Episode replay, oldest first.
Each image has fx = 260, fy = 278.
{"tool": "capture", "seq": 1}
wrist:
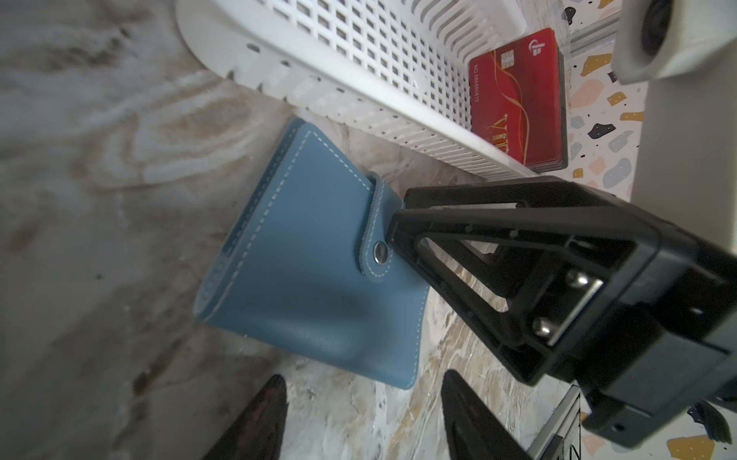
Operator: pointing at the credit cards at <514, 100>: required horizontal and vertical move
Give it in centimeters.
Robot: Roughly 11.4cm to the right and 9.0cm up.
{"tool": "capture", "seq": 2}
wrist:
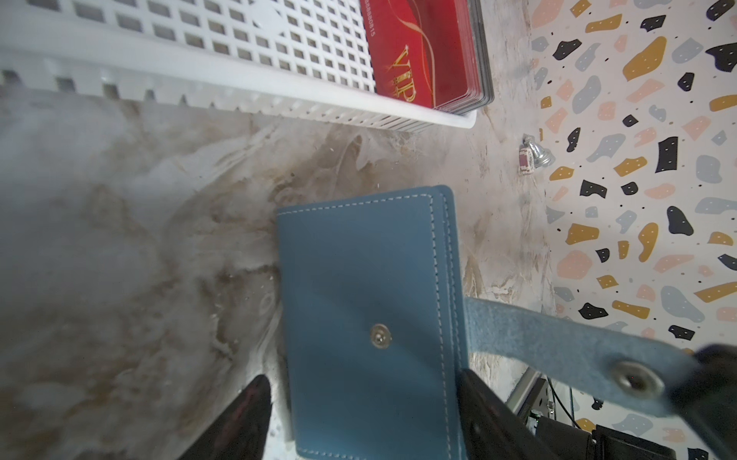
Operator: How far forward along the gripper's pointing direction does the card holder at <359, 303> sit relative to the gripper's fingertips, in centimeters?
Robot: Looks like 1.9cm.
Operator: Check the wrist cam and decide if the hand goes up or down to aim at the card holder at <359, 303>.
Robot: Direction: up.
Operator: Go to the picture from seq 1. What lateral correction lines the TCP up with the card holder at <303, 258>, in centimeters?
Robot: Should be 2.0cm to the left.
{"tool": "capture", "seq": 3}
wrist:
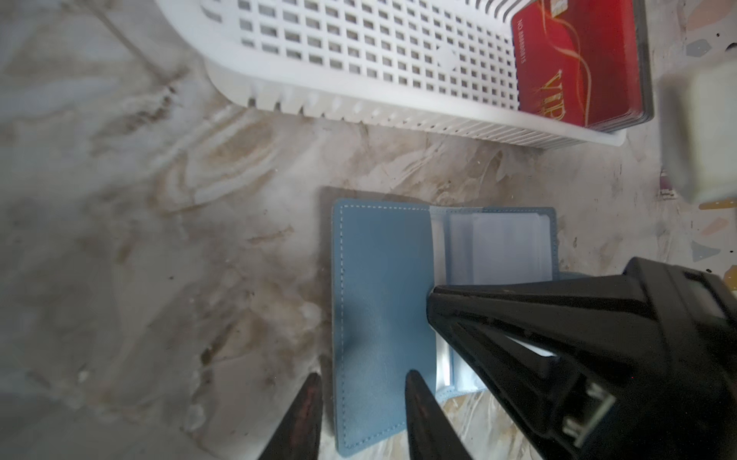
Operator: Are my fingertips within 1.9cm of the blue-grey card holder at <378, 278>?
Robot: No.
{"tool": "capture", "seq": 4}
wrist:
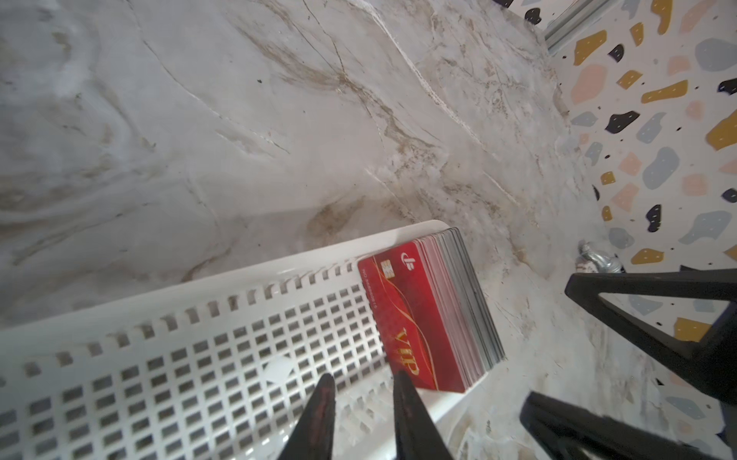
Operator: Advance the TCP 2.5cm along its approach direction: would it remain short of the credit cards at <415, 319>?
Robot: Yes.
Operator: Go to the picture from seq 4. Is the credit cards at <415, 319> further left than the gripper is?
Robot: No.
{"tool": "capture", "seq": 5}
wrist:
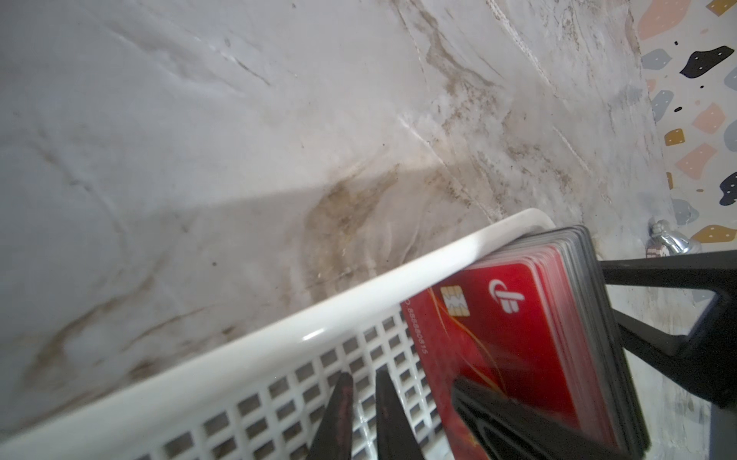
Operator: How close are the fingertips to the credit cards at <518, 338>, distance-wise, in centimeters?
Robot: My estimate: 5.6cm.
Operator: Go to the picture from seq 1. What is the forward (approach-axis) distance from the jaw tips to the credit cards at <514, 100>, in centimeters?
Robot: Approximately 15.3cm.
